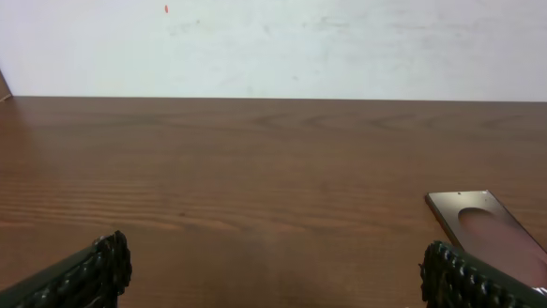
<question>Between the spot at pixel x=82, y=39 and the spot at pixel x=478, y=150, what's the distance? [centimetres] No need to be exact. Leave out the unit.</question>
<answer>70</answer>
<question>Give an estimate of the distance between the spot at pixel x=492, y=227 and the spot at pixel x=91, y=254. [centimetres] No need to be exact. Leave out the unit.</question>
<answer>36</answer>
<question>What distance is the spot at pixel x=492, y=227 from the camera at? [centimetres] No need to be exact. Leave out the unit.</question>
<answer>31</answer>
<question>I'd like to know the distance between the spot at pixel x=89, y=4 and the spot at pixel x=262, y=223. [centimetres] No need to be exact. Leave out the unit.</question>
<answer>49</answer>
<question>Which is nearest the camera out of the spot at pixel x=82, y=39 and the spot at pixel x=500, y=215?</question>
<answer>spot at pixel x=500, y=215</answer>
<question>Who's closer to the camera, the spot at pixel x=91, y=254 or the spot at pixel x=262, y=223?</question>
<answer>spot at pixel x=91, y=254</answer>
